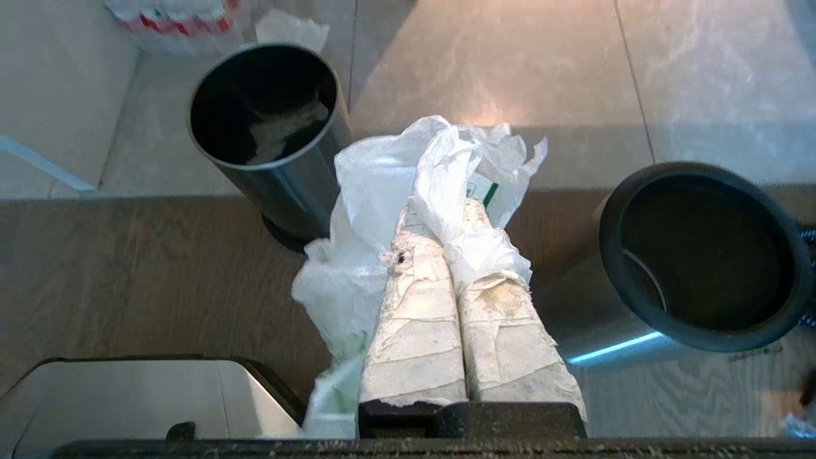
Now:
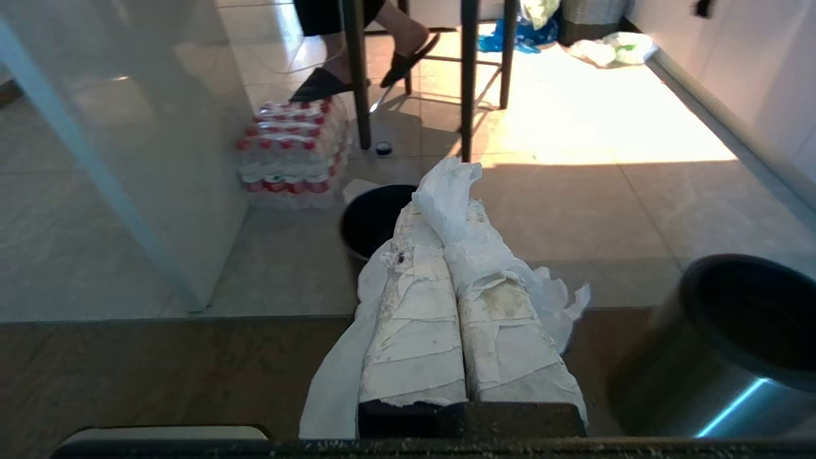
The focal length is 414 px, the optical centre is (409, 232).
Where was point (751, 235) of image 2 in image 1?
[748, 95]
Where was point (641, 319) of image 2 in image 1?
[586, 202]
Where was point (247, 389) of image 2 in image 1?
[151, 278]
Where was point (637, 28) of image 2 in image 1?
out of view
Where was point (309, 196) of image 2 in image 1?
[209, 38]
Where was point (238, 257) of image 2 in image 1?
[130, 120]
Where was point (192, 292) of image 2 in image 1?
[70, 171]
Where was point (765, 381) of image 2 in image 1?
[660, 335]
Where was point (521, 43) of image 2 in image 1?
out of view
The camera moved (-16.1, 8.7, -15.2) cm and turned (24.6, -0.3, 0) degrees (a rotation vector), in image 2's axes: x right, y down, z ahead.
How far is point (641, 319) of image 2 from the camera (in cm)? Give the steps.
In image 1: (586, 202)
Lens distortion: small
Without the rotation = (586, 202) rotated by (-24.6, 0.3, 0) degrees = (600, 387)
Parallax in y = 387 - 319 = 68 px
Pixels from centre = 387 - 232 = 155 px
Depth = (focal length * move down - pixels from centre * move ahead) / parallax = (414 * 8.7 - 155 * (-15.2)) / 68 = (3601.8 - (-2356)) / 68 = 5957.8 / 68 = 87.6 cm
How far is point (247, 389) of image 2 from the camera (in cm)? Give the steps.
In image 1: (151, 278)
Lens distortion: small
Without the rotation = (151, 278) rotated by (-24.6, 0.3, 0) degrees = (113, 480)
Parallax in x = 113 - 247 = -134 px
Pixels from centre = 113 - 409 = -296 px
Depth = (focal length * move right - pixels from centre * move ahead) / parallax = (414 * (-16.1) - (-296) * (-15.2)) / (-134) = (-6665.4 - 4499.2) / (-134) = -11164.6 / (-134) = 83.3 cm
